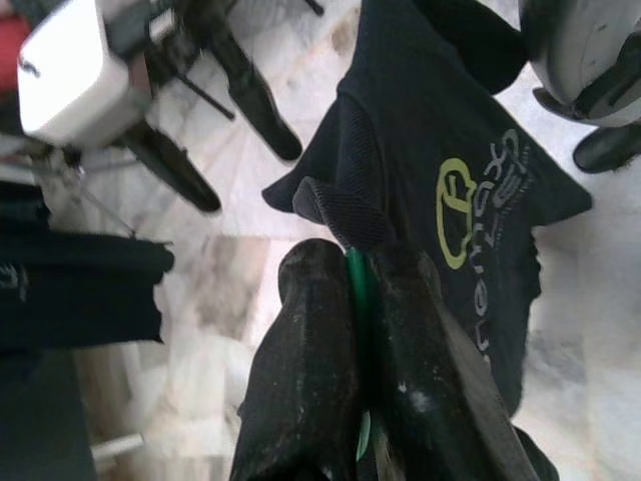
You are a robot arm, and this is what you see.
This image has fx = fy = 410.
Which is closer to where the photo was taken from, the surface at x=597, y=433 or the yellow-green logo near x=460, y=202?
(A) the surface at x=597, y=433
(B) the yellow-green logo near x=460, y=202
B
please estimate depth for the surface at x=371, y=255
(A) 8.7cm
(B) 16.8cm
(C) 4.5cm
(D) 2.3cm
A
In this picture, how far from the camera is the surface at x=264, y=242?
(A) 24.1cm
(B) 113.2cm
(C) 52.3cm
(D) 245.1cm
B
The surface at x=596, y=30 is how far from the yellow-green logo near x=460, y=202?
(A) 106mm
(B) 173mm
B
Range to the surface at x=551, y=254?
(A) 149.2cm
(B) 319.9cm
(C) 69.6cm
C
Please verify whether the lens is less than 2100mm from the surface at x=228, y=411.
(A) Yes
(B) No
A
